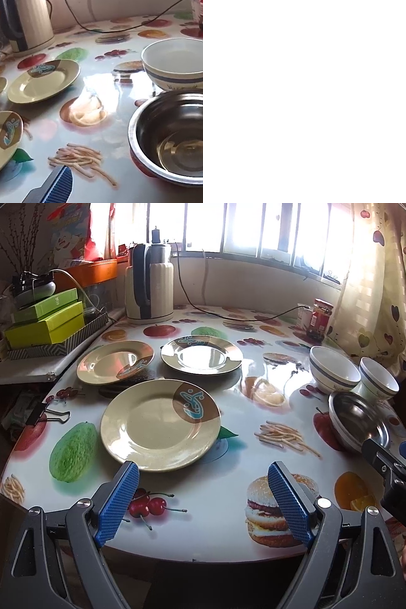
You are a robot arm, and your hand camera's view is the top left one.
**How far is the steel bowl at (195,136) from me, looking through this camera in m?**
About 0.214m

**camera to the wide white bowl at (182,64) distance pls
I need it in m.**
About 0.289m

**how far away is the point at (83,20) from the camera in this shot
I need it in m.**
About 0.764m

**Is the point at (82,124) more remote from the camera than the point at (163,149)? Write 1 for yes and 0 for no.**
1

**The steel bowl at (195,136) and the point at (163,149): distance in m?**
About 0.040m

**What depth does the camera see the point at (133,59) at in m?**
About 0.417m

